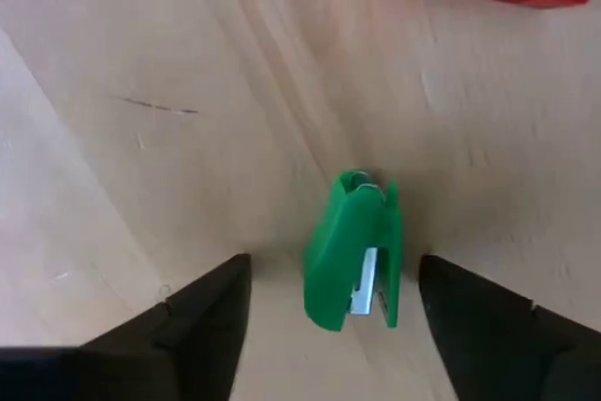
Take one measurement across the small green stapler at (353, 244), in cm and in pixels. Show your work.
True size ≈ 4.0 cm
Edge pixels: (353, 170), (353, 315)
Size in pixels = 315 − 170 = 145 px
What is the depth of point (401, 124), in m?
0.10
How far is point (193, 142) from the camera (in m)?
0.10
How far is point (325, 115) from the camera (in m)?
0.10
